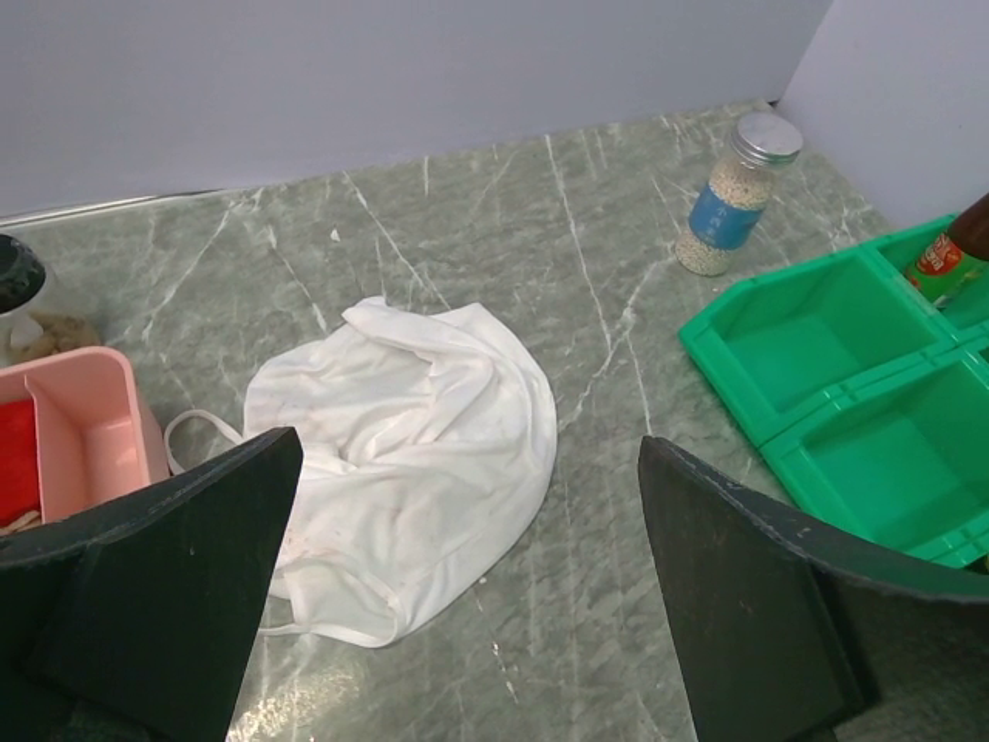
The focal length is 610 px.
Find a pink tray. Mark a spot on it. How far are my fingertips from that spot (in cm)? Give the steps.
Where the fingertips would meet: at (468, 447), depth ≈ 14.9 cm
Pink tray: at (93, 433), depth ≈ 45.2 cm
Forward = object depth - fingertip depth = 45.2 - 14.9 = 30.3 cm
Right of the fingertips ≈ -29.5 cm
Down from the fingertips ≈ 2.7 cm
Distance = √(forward² + right² + down²) = √(30.3² + (-29.5)² + 2.7²) = 42.4 cm
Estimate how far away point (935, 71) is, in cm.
63.4
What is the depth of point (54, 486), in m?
0.379
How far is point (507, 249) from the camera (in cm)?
60.3
